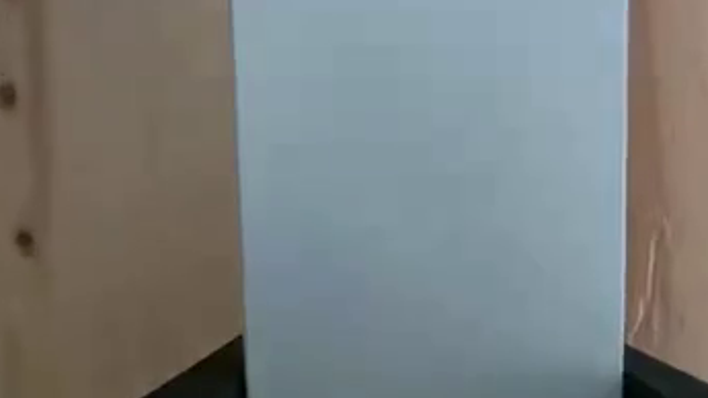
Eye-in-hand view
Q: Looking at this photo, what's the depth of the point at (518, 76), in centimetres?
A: Roughly 8.0 cm.
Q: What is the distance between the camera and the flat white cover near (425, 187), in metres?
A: Roughly 0.081 m.
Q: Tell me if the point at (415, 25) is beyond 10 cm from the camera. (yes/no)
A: No.
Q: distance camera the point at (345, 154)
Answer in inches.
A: Roughly 3.2 in.
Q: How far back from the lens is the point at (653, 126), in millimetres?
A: Roughly 127 mm.
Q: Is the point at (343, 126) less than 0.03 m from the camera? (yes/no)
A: No.
